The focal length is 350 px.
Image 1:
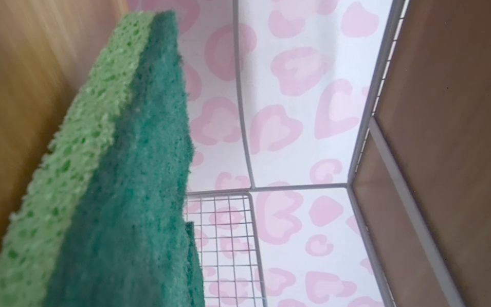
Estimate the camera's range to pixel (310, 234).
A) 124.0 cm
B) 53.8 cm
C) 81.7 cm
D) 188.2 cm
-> B) 53.8 cm
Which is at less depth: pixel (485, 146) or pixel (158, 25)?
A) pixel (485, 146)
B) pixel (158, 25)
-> B) pixel (158, 25)
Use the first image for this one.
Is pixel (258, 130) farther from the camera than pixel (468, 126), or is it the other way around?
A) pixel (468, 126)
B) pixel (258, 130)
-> B) pixel (258, 130)
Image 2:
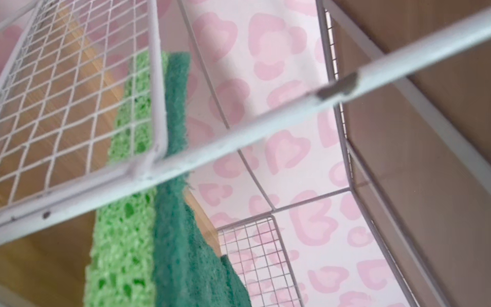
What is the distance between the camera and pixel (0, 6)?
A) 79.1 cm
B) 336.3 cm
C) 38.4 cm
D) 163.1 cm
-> C) 38.4 cm
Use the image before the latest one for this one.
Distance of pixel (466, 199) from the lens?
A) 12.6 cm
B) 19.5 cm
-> B) 19.5 cm
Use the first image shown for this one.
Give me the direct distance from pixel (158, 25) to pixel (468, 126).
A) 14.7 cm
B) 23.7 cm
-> A) 14.7 cm
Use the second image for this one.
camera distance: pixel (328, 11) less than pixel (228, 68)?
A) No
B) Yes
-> B) Yes
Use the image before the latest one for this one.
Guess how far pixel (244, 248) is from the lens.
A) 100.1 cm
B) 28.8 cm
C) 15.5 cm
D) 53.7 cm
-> D) 53.7 cm
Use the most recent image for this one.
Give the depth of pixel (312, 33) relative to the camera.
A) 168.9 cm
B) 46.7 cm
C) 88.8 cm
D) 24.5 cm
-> B) 46.7 cm
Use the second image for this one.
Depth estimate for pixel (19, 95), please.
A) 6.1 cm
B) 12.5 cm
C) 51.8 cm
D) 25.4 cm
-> B) 12.5 cm
